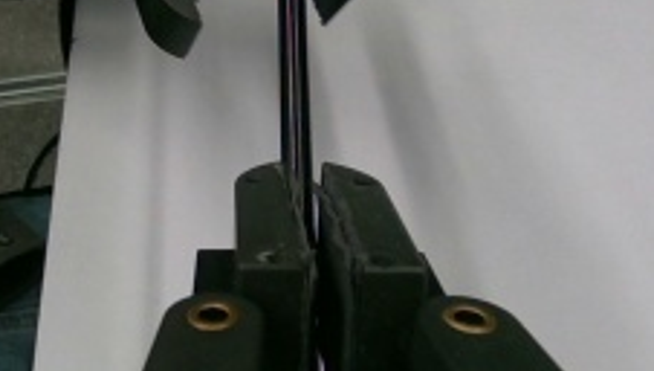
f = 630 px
<question>Which one is less deep in the scene, the surface at (525, 169) or the surface at (467, 334)?</question>
<answer>The surface at (467, 334)</answer>
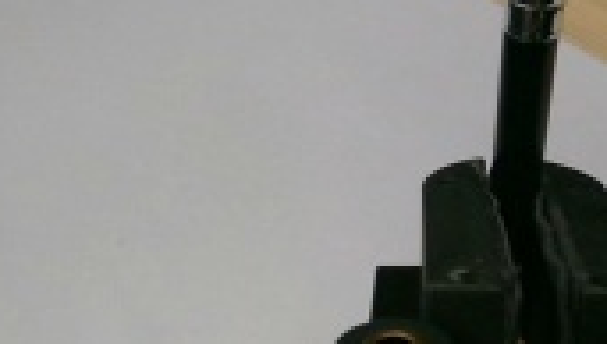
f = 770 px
<question>Which one is less deep in the scene, the black pen at (523, 40) or the surface at (214, 242)?</question>
<answer>The black pen at (523, 40)</answer>
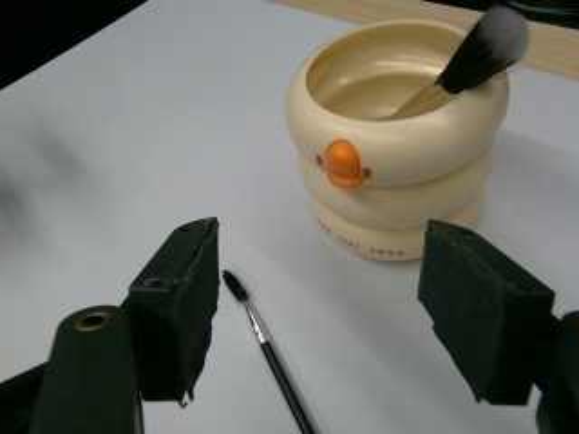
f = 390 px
<question>Which one is less deep in the scene, the brush at (460, 69) or the surface at (516, 257)?</question>
<answer>The brush at (460, 69)</answer>
